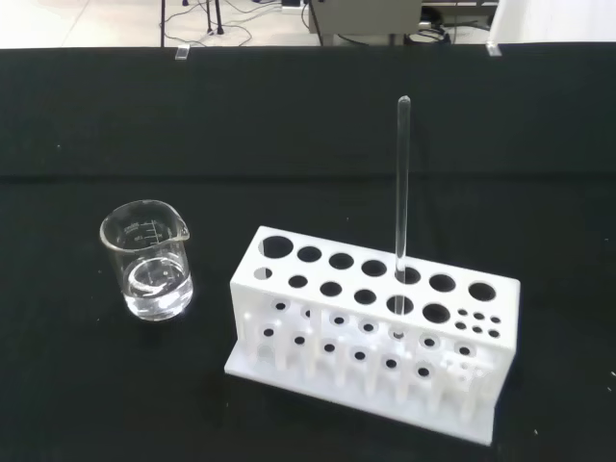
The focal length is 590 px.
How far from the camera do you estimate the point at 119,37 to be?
2.44m

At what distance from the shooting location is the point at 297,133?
78.4 centimetres

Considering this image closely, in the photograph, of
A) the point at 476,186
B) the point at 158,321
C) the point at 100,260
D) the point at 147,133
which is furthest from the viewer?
the point at 147,133

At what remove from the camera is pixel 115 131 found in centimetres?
78.5

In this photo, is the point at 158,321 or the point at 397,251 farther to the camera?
the point at 158,321

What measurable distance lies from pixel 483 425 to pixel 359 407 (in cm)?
10.1

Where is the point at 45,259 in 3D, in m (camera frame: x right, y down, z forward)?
(-0.277, 0.029, 0.620)

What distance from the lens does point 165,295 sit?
0.55m

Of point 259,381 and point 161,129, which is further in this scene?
point 161,129

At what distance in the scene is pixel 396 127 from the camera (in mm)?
793

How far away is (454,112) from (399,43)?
1.64m

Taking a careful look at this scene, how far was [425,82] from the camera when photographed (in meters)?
0.88

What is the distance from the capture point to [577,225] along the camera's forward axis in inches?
25.84

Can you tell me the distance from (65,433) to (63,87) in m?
0.56

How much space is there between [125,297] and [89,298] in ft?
0.18

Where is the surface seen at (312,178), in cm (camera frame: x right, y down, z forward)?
(0.2, -6.5, 71.5)

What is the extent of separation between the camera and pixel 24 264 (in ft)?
2.02

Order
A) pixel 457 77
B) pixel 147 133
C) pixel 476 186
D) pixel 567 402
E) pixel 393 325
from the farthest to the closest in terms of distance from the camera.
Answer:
pixel 457 77 → pixel 147 133 → pixel 476 186 → pixel 567 402 → pixel 393 325

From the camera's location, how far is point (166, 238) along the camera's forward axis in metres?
0.56

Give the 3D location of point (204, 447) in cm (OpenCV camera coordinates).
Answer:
(-8.5, 17.2, 47.3)

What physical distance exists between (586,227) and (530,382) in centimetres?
22.5

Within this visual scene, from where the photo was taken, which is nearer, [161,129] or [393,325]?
[393,325]

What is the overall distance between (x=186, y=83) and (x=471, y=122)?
1.360 ft
